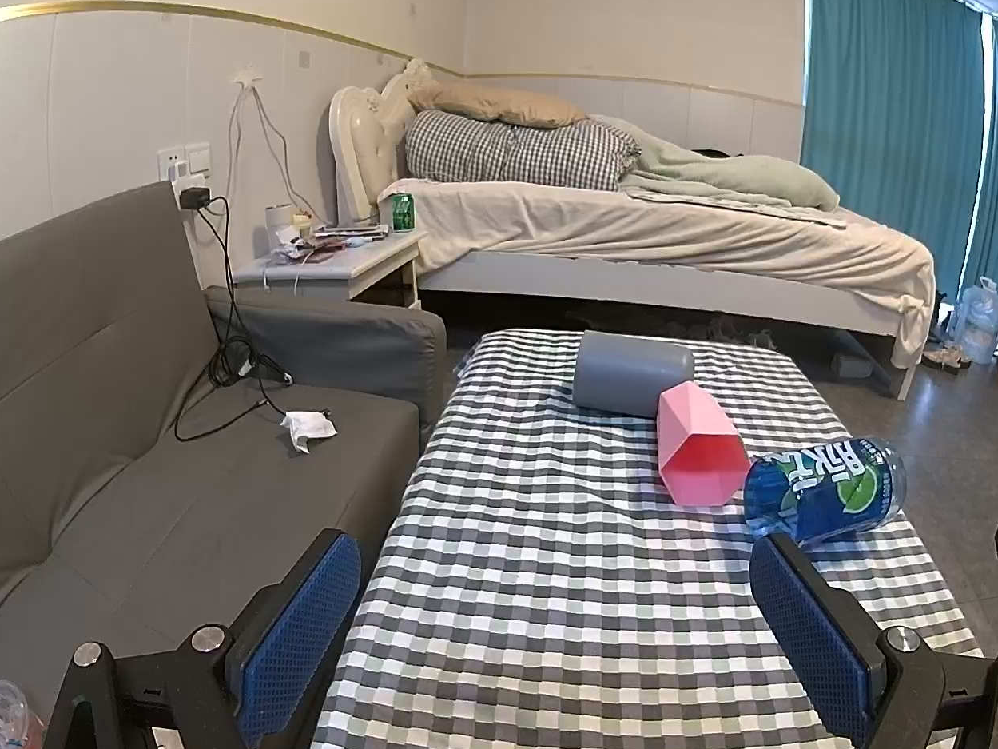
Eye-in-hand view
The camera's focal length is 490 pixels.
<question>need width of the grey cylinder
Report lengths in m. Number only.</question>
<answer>0.093</answer>
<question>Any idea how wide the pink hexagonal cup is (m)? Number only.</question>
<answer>0.059</answer>
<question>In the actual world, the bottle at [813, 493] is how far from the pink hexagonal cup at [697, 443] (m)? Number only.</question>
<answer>0.088</answer>
